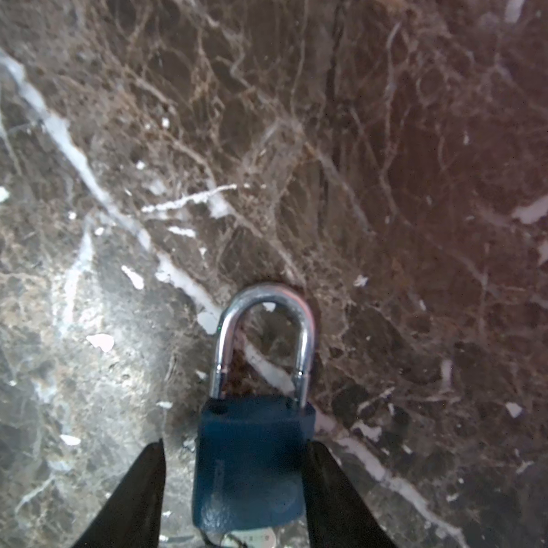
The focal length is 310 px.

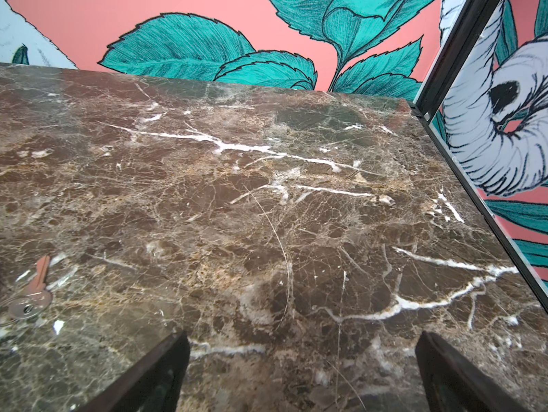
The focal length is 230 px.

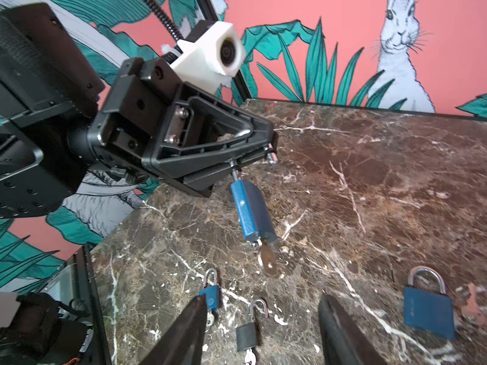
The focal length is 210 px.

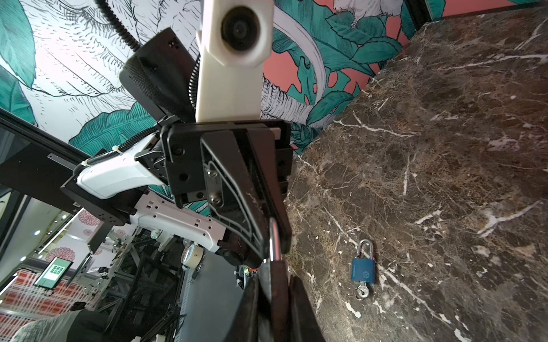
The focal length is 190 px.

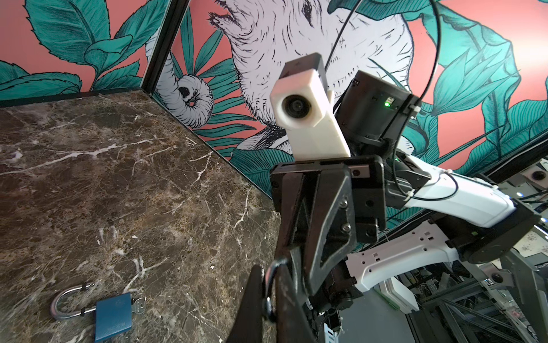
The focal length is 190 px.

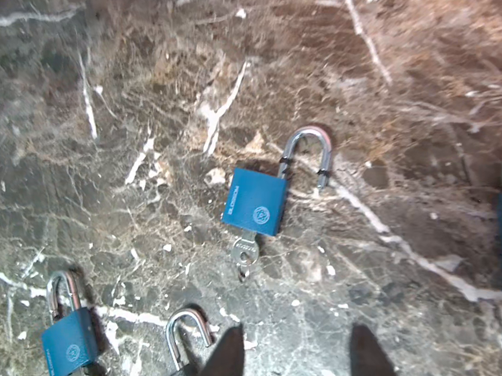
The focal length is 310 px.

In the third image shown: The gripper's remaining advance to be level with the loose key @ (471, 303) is 0.089 m.
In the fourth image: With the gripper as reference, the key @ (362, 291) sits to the right.
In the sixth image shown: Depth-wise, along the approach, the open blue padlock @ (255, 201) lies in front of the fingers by 0.102 m.
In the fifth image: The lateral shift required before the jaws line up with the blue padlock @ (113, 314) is 0.209 m left.
